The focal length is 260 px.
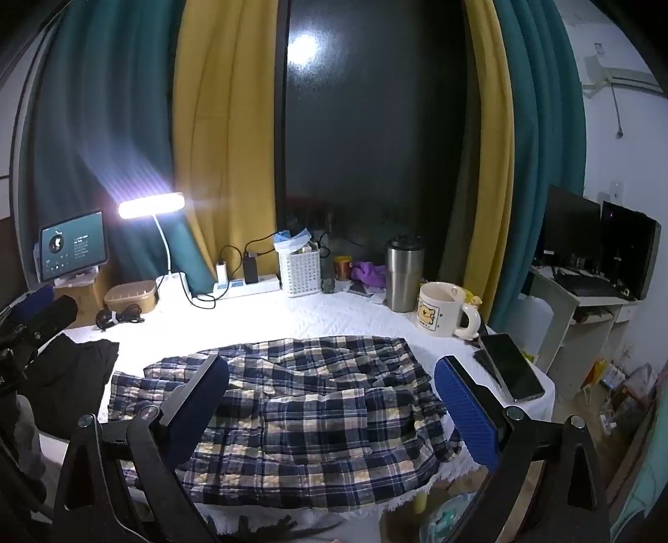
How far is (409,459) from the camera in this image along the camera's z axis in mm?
220

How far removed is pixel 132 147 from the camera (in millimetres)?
387

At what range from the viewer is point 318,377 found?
0.360 meters

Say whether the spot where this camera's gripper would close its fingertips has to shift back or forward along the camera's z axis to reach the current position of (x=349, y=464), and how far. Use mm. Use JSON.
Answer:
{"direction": "forward", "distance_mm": 97}

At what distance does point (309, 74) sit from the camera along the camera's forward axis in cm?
54.0

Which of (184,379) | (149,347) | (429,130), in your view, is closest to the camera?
(184,379)

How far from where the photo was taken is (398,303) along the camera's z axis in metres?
0.553

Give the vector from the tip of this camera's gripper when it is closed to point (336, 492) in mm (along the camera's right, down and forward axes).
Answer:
(4, 164, 65)

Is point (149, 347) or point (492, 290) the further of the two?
point (492, 290)

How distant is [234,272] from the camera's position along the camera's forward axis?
689 millimetres

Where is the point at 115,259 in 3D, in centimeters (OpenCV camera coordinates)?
(-63.7, -8.4, 56.0)

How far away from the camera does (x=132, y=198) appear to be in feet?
1.424

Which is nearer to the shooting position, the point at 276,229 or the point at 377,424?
the point at 377,424

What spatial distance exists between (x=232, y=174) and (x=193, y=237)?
0.184m

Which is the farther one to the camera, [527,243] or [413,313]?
[527,243]

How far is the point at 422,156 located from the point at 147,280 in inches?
36.08

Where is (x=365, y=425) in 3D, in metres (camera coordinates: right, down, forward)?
(0.039, 0.157, 0.262)

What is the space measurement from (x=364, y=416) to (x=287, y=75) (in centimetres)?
79.2

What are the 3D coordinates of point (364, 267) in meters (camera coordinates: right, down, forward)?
(0.082, -0.050, 0.638)

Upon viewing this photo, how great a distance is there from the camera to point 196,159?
0.488 meters

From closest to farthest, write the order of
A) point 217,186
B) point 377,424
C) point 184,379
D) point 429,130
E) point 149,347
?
point 377,424
point 184,379
point 149,347
point 217,186
point 429,130

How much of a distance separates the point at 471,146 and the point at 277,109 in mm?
572

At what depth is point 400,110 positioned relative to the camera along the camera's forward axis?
638 millimetres

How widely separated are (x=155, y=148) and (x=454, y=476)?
0.810m

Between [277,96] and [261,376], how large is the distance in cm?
59.9

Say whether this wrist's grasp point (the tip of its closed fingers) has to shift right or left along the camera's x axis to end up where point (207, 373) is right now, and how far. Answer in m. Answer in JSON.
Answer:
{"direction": "left", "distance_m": 0.046}

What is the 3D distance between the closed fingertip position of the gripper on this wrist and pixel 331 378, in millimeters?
258
